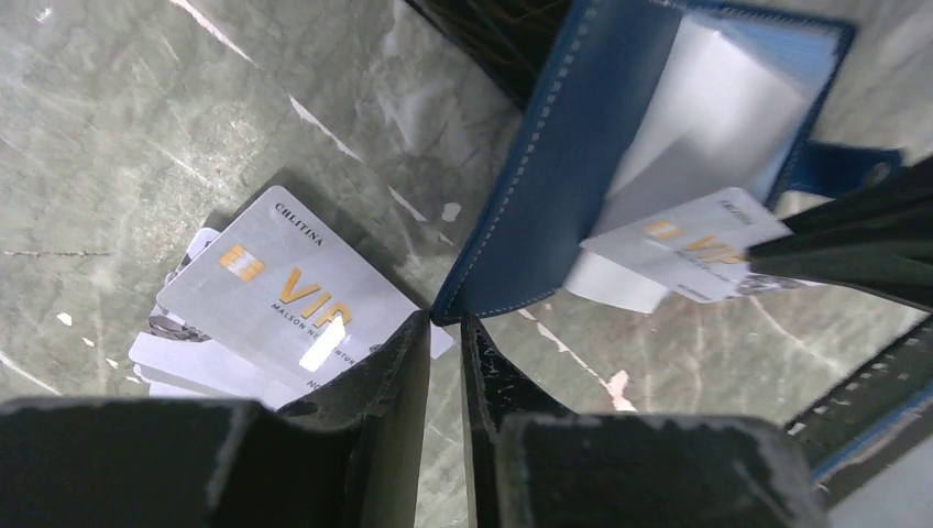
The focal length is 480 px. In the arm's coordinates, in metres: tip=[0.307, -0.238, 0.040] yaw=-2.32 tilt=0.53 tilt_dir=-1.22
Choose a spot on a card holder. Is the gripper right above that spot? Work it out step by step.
Card holder: at (601, 76)
Where the gripper would land: (427, 280)
Error right in the picture ~ 0.042 m
Error up in the picture ~ 0.072 m
Picture right, in the arm's axes = (cos(yaw), sin(yaw)) = (cos(-2.32), sin(-2.32)) = (-0.681, -0.732)
Picture up, in the arm's axes = (-sin(yaw), cos(yaw)) = (0.732, -0.681)
Move = error right * picture right + error up * picture up = 0.042 * (-0.681, -0.732) + 0.072 * (0.732, -0.681) = (0.024, -0.080) m
Goal = tip + move = (0.307, -0.238) + (0.024, -0.080) = (0.331, -0.318) m
Distance to move = sqrt(0.024**2 + (-0.080)**2) = 0.084 m
Lined up (within 0.02 m)? 0.084 >= 0.02, so no
